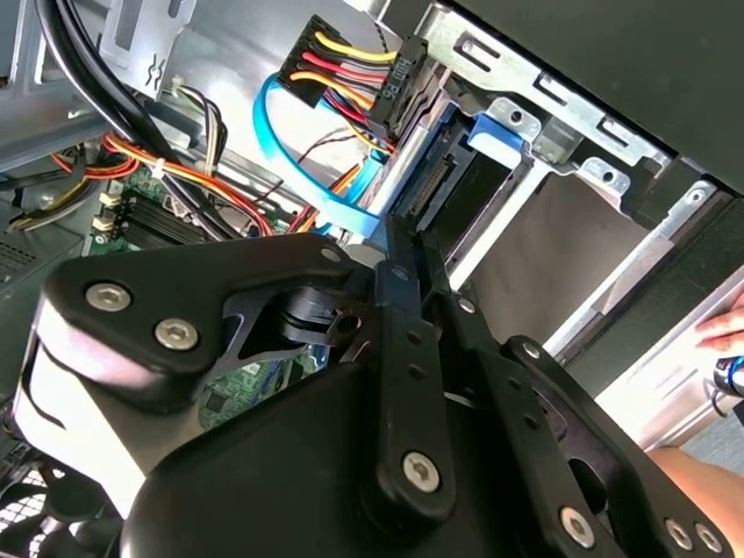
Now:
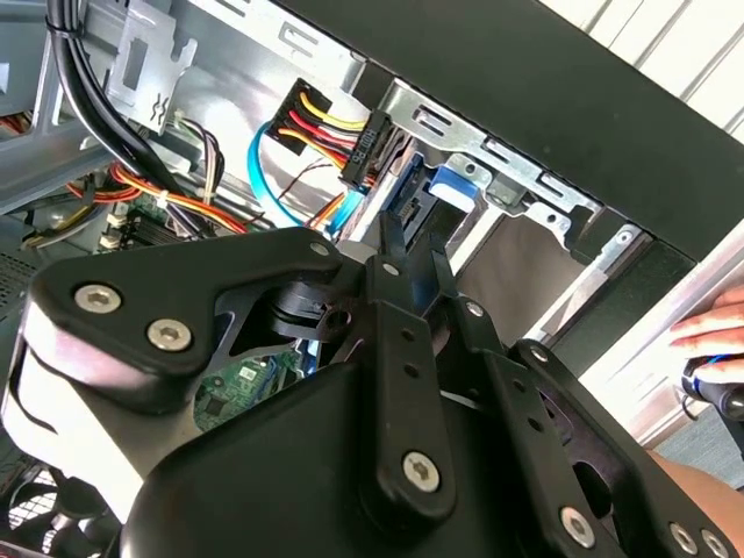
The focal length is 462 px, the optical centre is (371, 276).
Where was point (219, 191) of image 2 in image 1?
[220, 167]
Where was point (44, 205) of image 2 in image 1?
[33, 183]
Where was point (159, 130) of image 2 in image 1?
[156, 97]
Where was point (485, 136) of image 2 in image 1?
[539, 72]
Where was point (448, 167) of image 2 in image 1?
[490, 116]
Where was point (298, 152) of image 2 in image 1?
[312, 104]
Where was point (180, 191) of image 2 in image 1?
[178, 161]
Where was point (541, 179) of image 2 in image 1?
[602, 125]
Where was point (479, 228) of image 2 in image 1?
[522, 190]
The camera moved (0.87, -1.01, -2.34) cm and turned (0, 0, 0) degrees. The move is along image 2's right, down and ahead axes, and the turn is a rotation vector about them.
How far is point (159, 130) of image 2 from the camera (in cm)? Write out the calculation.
In image 1: (156, 97)
Lens distortion: small
Corrected for the turn = (156, 97) rotated by (0, 0, 0) degrees = (156, 97)
Parallax in y = 97 - 130 = -33 px
Pixels from centre = 97 - 276 = -179 px
Depth = (focal length * move down - pixels from centre * move ahead) / parallax = (462 * (-1.01) - (-179) * (-2.34)) / (-33) = (-466.62 - 418.86) / (-33) = -885.48 / (-33) = 26.8 cm
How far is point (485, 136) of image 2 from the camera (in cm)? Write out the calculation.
In image 1: (539, 72)
Lens distortion: small
Corrected for the turn = (539, 72) rotated by (0, 0, 0) degrees = (539, 72)
Parallax in y = 72 - 136 = -64 px
Pixels from centre = 72 - 276 = -204 px
Depth = (focal length * move down - pixels from centre * move ahead) / parallax = (462 * (-1.01) - (-204) * (-2.34)) / (-64) = (-466.62 - 477.36) / (-64) = -943.98 / (-64) = 14.7 cm
